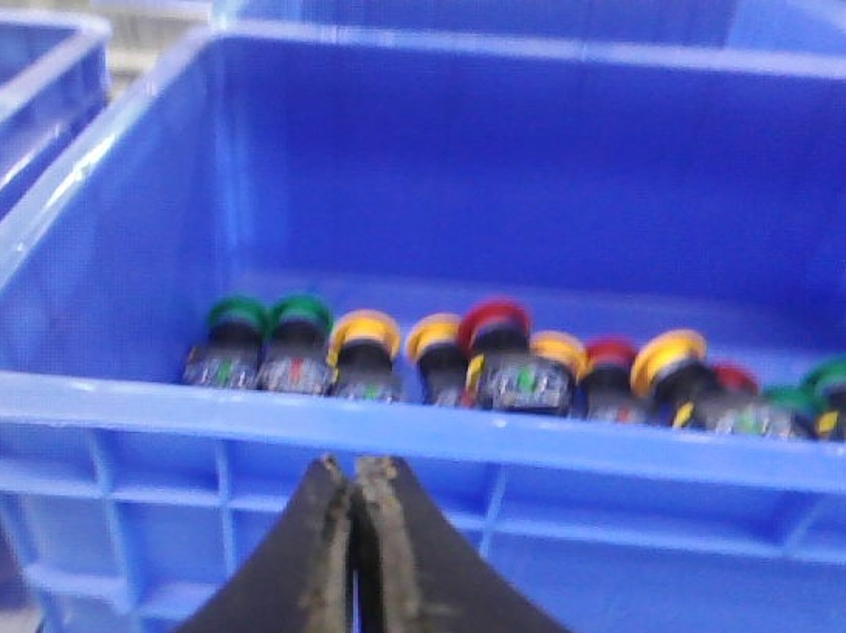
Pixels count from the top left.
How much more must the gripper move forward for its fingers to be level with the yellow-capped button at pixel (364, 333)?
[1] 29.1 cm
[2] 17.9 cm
[1]

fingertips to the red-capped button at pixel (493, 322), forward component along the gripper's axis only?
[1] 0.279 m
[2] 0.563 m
[1]

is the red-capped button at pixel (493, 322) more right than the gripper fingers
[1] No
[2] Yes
[2]

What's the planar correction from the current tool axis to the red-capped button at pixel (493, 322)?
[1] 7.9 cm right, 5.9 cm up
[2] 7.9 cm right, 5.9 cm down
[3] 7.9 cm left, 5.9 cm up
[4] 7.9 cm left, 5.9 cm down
[2]

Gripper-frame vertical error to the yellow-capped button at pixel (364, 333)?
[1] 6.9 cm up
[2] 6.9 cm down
[2]

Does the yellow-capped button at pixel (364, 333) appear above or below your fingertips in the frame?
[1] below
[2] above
[2]

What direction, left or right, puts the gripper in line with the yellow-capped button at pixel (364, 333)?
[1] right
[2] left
[1]

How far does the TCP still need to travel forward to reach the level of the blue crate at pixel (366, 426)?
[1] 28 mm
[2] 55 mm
[2]

